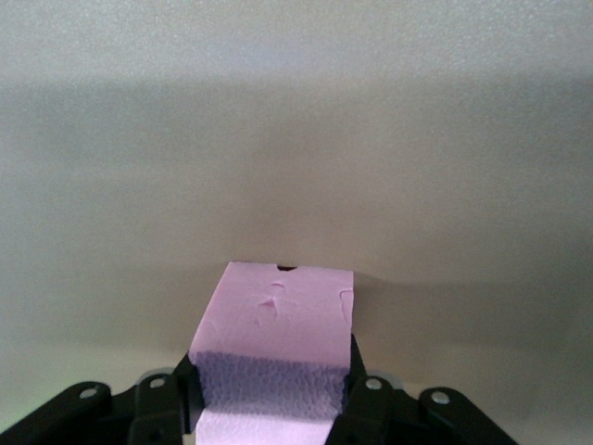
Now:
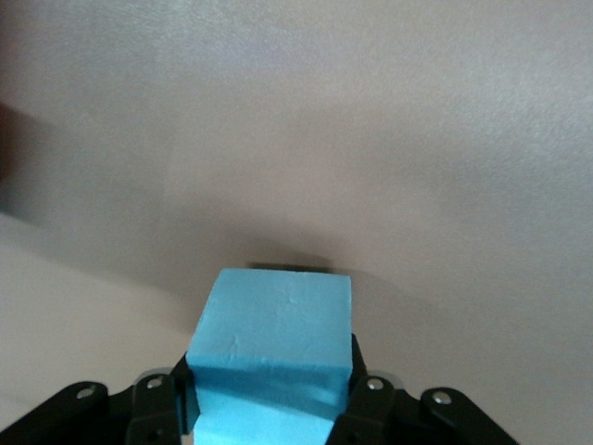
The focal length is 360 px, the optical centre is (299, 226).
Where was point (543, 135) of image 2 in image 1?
out of view
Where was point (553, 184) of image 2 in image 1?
out of view
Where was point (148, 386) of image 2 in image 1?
on the gripper
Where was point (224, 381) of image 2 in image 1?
moved
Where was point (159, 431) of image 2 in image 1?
on the gripper
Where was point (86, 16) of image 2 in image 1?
out of view
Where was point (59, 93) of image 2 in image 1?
out of view
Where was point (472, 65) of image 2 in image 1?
out of view
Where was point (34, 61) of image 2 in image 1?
out of view
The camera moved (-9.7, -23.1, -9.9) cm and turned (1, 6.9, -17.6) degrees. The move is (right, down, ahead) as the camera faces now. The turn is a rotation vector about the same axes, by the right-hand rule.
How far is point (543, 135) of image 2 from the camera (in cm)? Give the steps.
In image 1: out of view, so can't triangulate
Estimated depth ≈ 14.7 cm
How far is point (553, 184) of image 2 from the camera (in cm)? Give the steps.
In image 1: out of view, so can't triangulate
Estimated depth ≈ 15.4 cm
